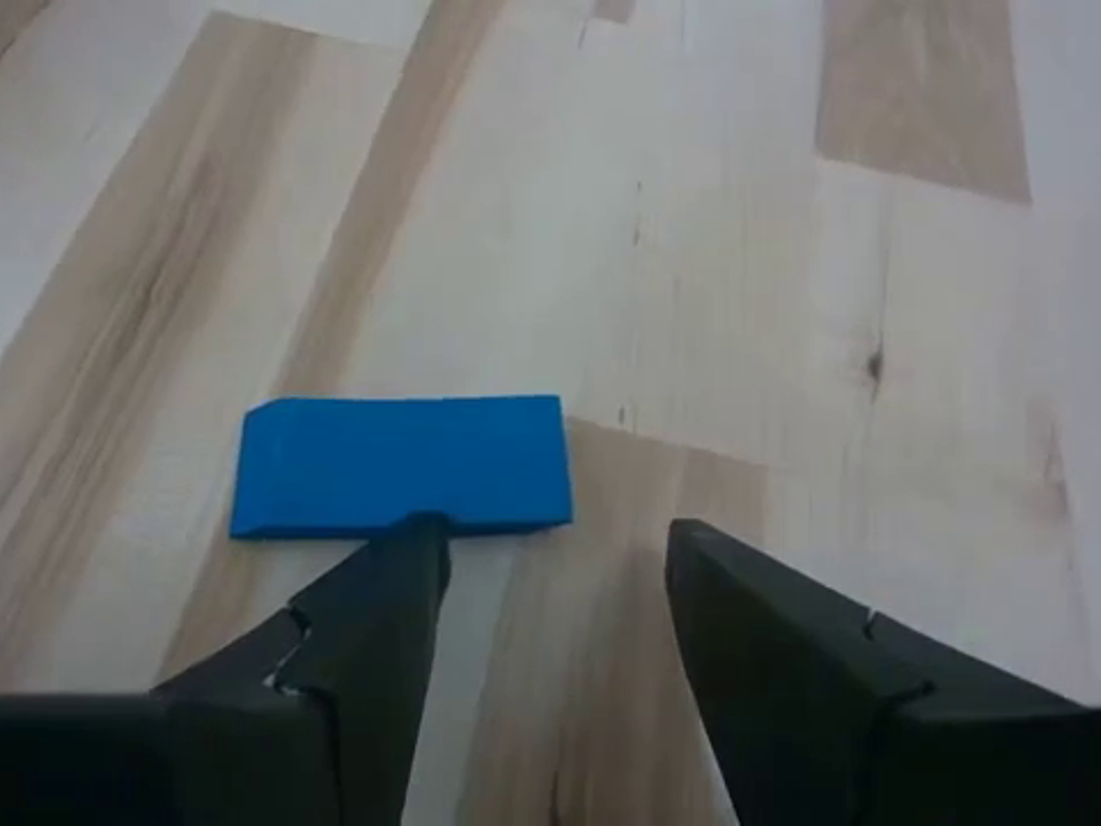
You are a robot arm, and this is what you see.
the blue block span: 0.044 m
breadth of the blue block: 0.017 m
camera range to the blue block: 0.099 m
